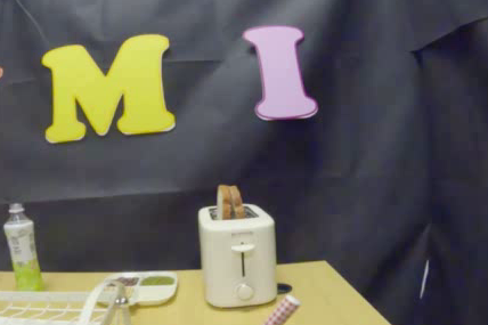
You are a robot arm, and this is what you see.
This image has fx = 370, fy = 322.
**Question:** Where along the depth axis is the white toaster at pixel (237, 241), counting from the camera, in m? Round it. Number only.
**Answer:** 0.58

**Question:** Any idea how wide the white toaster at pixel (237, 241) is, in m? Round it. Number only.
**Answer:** 0.12

